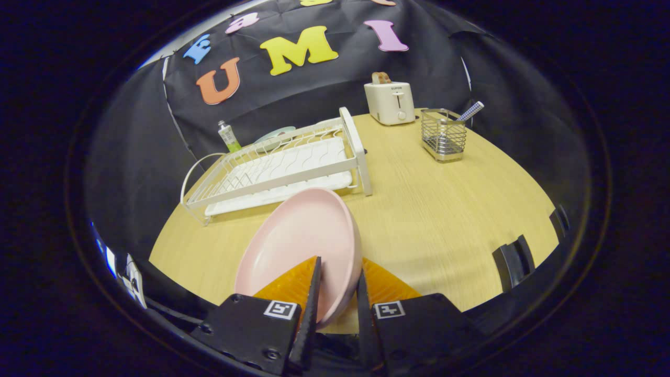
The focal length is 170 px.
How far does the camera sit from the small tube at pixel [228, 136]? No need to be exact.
approx. 54 cm
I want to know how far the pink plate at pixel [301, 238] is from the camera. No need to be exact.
approx. 19 cm
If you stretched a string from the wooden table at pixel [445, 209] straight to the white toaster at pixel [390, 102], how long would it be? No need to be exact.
approx. 40 cm
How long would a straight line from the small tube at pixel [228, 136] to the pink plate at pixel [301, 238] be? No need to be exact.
approx. 63 cm
